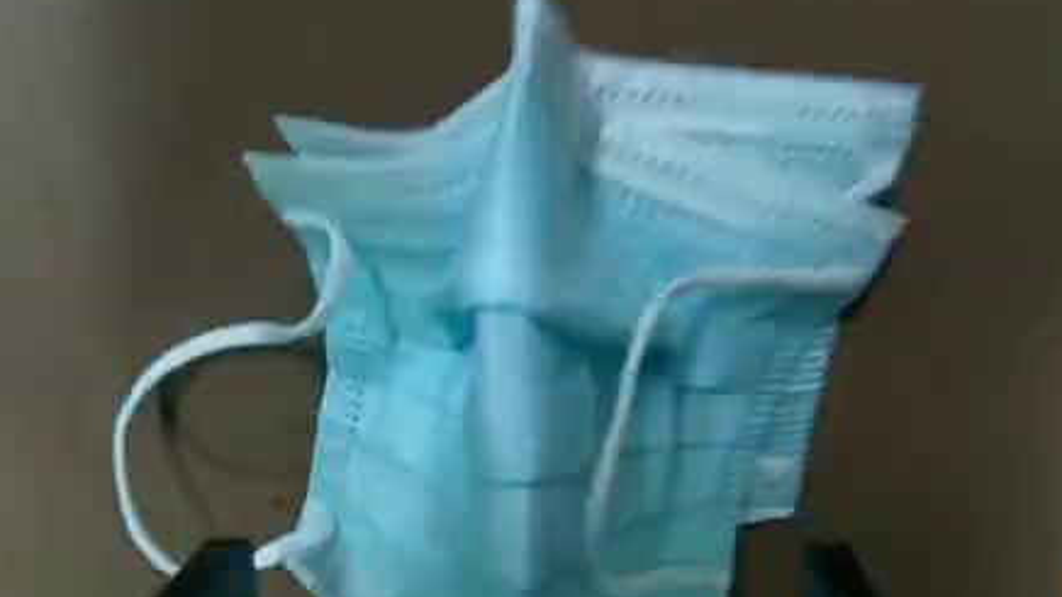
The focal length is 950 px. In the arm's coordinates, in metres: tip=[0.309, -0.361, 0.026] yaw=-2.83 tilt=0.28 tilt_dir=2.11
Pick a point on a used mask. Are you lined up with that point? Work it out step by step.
Used mask: at (588, 276)
Where the gripper would land: (534, 558)
Gap right in the image ≈ 0.010 m
Gap up in the image ≈ 0.045 m
Image right, in the arm's axes = (cos(yaw), sin(yaw)) = (cos(-2.83), sin(-2.83)) = (-0.952, -0.307)
Image up, in the arm's axes = (-sin(yaw), cos(yaw)) = (0.307, -0.952)
Move = gap right · image right + gap up · image up = 0.010 · (-0.952, -0.307) + 0.045 · (0.307, -0.952) = (0.004, -0.046) m
Target = tip + move = (0.309, -0.361) + (0.004, -0.046) = (0.313, -0.407) m
Distance to move = √(0.004² + (-0.046)²) = 0.046 m
Lined up (within 0.02 m)? 0.046 ≥ 0.02, so no
